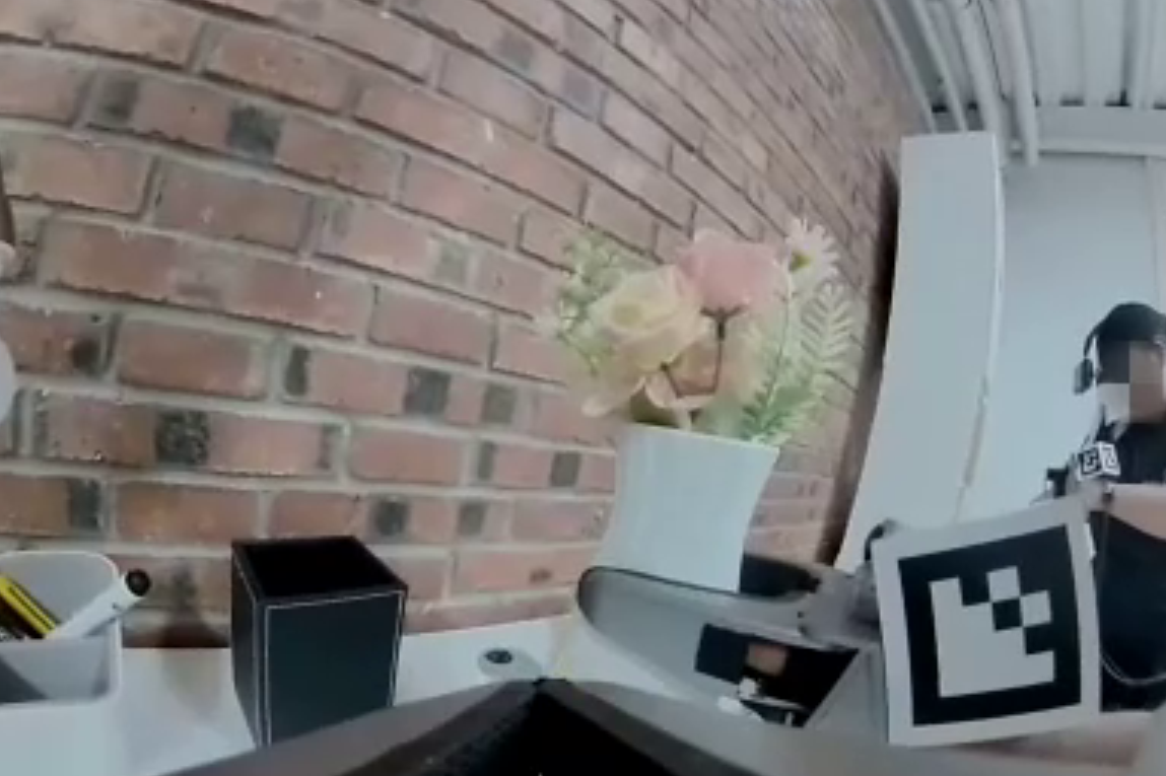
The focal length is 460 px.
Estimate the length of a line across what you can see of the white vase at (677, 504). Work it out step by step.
Actual span ≈ 6.0 cm
Opposite edges: (615, 493), (750, 518)
Span in pixels = √((750 - 615)² + (518 - 493)²) = 137 px
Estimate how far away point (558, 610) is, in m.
0.55
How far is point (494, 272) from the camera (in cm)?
41.3
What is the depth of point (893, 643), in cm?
10.3
